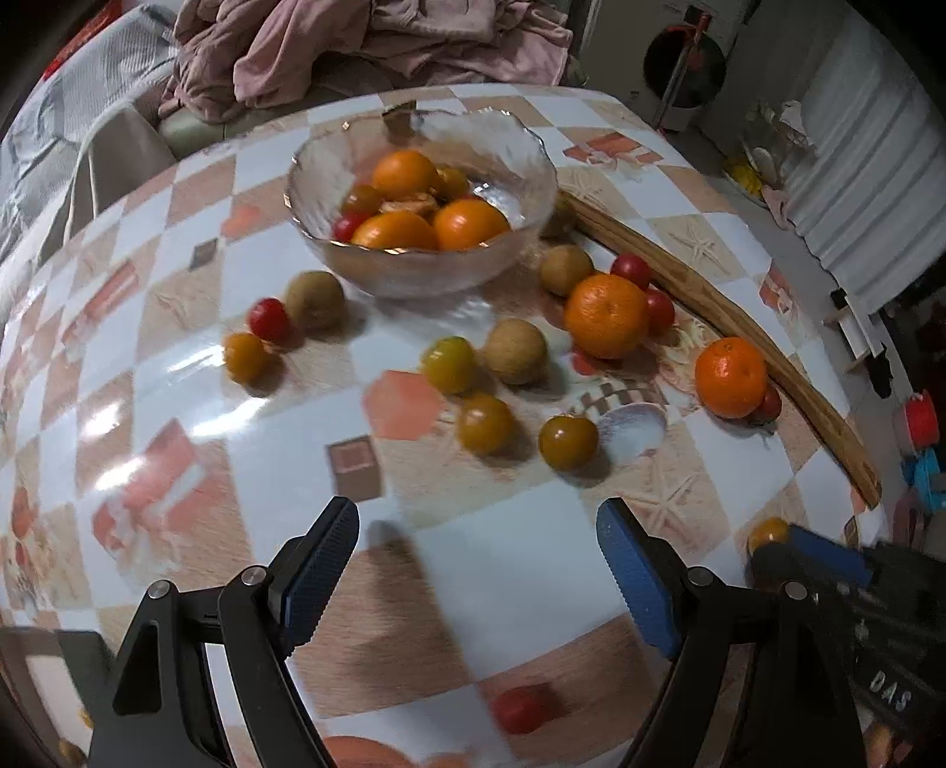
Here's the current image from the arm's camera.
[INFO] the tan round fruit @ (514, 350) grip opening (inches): 1
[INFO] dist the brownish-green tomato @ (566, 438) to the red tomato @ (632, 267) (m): 0.10
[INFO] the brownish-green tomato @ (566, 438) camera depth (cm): 13
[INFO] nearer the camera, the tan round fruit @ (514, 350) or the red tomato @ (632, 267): tan round fruit
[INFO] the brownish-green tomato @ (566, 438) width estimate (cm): 2
